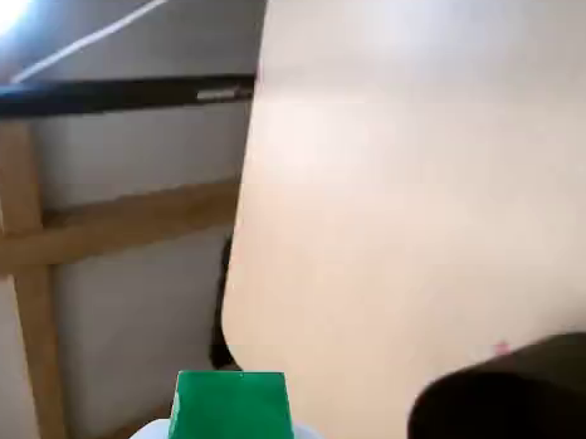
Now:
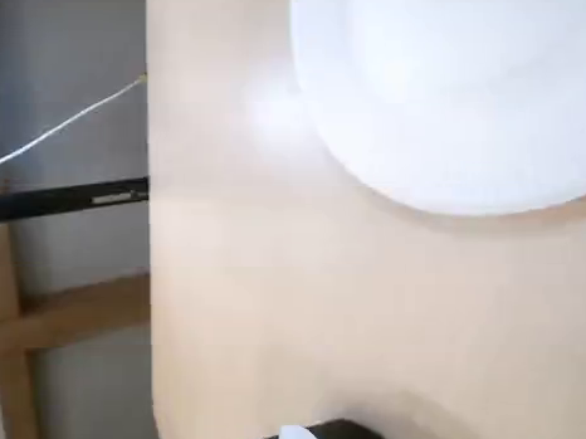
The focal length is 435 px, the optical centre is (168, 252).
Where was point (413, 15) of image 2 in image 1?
out of view
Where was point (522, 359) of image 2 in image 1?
out of view
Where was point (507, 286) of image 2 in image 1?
out of view
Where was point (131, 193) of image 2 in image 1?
[235, 90]
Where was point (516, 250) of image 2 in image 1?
out of view
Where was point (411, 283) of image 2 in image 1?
out of view
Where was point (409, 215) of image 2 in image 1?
out of view
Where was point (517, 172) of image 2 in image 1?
out of view
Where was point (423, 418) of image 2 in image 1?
out of view
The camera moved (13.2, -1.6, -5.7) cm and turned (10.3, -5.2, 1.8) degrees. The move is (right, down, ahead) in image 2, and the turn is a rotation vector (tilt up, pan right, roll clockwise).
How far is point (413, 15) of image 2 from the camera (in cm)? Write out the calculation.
Match in image 1: out of view, so can't triangulate
Depth by eye ≈ 16.8 cm
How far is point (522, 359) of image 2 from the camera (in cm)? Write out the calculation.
Match in image 1: out of view, so can't triangulate
Depth by eye ≈ 16.1 cm
